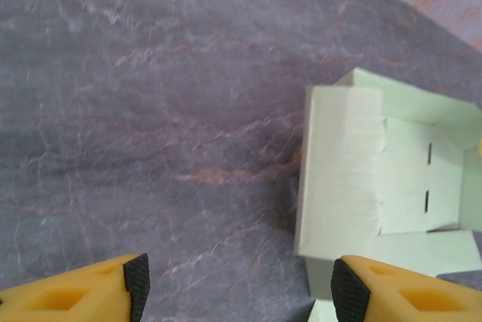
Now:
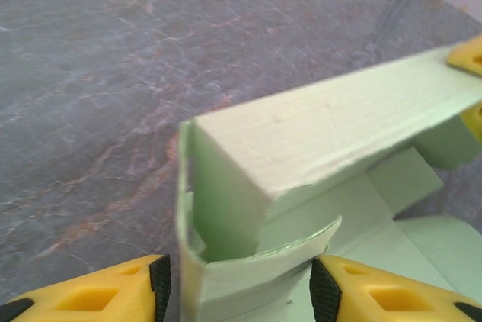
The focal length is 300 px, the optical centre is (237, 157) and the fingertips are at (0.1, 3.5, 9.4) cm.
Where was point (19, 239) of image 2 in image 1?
[170, 154]
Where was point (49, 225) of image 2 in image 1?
[192, 157]
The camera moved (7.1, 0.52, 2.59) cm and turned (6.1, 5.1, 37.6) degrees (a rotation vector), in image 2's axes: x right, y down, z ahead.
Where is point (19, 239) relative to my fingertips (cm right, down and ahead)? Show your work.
In image 1: (170, 154)
Lens distortion: small
Corrected for the turn = (170, 154) rotated by (-6.1, -5.1, -37.6) degrees = (165, 236)
Disparity in x = 165 - 19 = 146 px
Pixels from centre = 165 - 237 = -72 px
Depth = (focal length × move right - pixels from centre × move ahead) / disparity = (300 × 7.1 - (-72) × 2.59) / 146 = (2130 - (-186.48)) / 146 = 2316.48 / 146 = 15.9 cm
Right of the camera ≈ -11.7 cm
Down from the camera ≈ 4.4 cm
From the fingertips = (right, down, depth) - fingertips = (-11.7, 4.4, 15.9) - (0.1, 3.5, 9.4) = (-11.8, 0.9, 6.5) cm
Would the fingertips close on that exact spot? no
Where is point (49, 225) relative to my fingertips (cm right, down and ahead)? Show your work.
In image 1: (192, 157)
Lens distortion: small
Corrected for the turn = (192, 157) rotated by (-6.1, -5.1, -37.6) degrees = (185, 224)
Disparity in x = 185 - 49 = 136 px
Pixels from centre = 185 - 237 = -52 px
Depth = (focal length × move right - pixels from centre × move ahead) / disparity = (300 × 7.1 - (-52) × 2.59) / 136 = (2130 - (-134.68)) / 136 = 2264.68 / 136 = 16.7 cm
Right of the camera = (x - centre x) × depth / focal length = (49 - 237) × 16.7 / 300 = -10.5 cm
Down from the camera = (y - centre y) × depth / focal length = (225 - 157) × 16.7 / 300 = 3.8 cm
From the fingertips = (right, down, depth) - fingertips = (-10.5, 3.8, 16.7) - (0.1, 3.5, 9.4) = (-10.6, 0.3, 7.3) cm
Would the fingertips close on that exact spot? no
